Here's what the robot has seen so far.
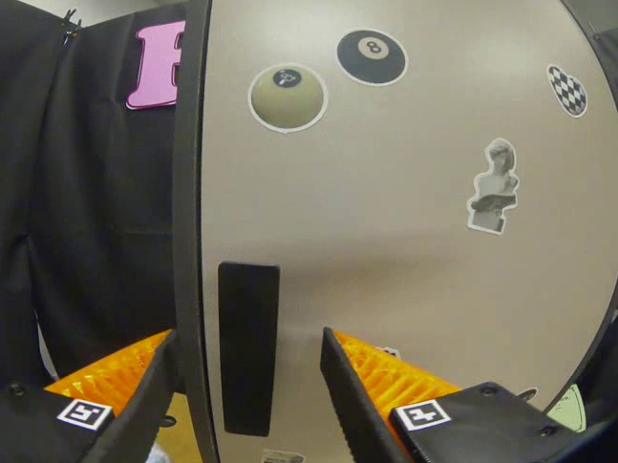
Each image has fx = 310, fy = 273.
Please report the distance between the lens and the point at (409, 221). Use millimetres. 179
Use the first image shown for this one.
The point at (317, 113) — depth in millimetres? 173
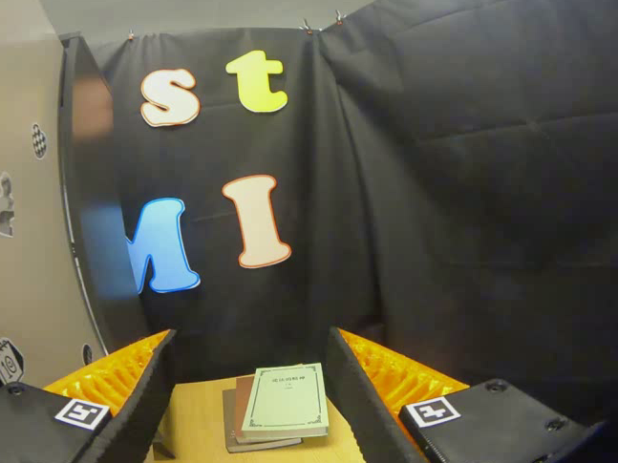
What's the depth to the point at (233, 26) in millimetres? 841
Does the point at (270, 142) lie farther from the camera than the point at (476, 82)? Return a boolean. true
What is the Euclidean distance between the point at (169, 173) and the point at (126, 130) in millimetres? 184
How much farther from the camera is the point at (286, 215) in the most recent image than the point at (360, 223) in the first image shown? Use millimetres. 687
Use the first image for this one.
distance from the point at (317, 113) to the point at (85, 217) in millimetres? 867
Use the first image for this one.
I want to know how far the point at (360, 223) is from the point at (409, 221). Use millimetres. 31
